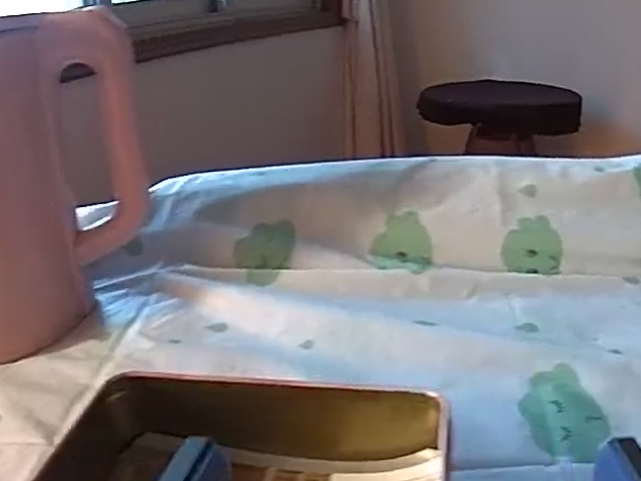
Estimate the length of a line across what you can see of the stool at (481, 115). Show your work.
Real size ~ 56.7 cm
Endpoints: (419, 112), (580, 121)
Size in the image = sqrt((580 - 419)**2 + (121 - 112)**2) = 161 px
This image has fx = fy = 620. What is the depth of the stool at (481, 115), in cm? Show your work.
Depth = focal length * real size / size in the image = 620 * 56.7 / 161 = 218.3 cm
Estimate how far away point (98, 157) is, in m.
1.248
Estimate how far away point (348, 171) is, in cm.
46.3
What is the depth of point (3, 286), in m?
0.325
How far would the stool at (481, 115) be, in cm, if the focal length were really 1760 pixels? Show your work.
Depth = focal length * real size / size in the image = 1760 * 56.7 / 161 = 619.8 cm
